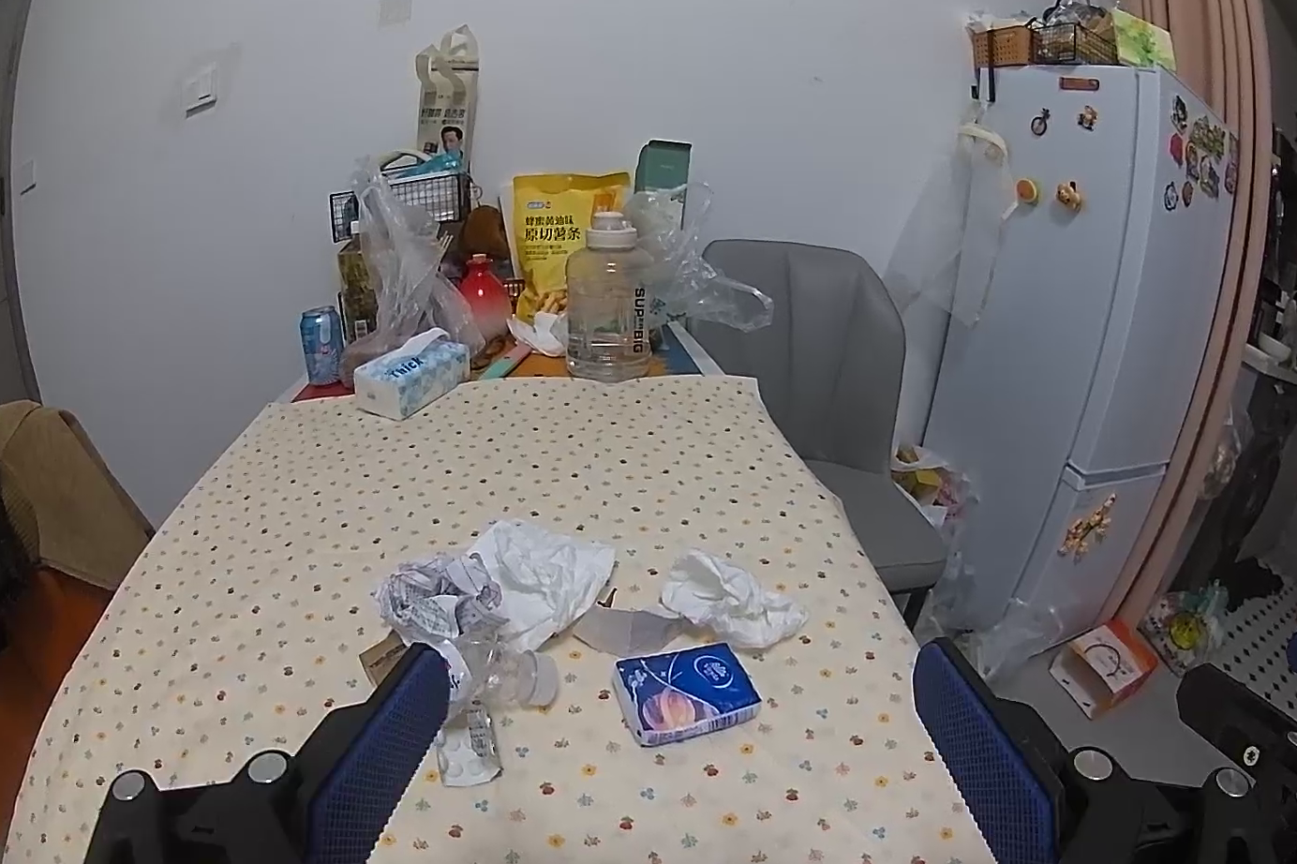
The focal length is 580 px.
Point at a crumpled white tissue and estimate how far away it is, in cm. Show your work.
Position in the image: (731, 602)
Edges: (666, 577), (798, 630)
Span in pixels = sqrt((798 - 666)^2 + (630 - 577)^2) = 142 px
True span ≈ 9.8 cm
Distance from the camera = focal length * true span / span in pixels = 580 * 9.8 / 142 = 40.0 cm
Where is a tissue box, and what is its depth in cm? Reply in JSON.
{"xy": [412, 372], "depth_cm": 64.0}
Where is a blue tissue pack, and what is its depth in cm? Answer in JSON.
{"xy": [689, 695], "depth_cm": 31.7}
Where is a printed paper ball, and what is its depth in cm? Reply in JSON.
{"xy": [431, 597], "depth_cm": 30.2}
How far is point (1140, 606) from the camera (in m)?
1.21
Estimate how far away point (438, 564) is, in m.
0.32
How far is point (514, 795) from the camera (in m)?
0.27
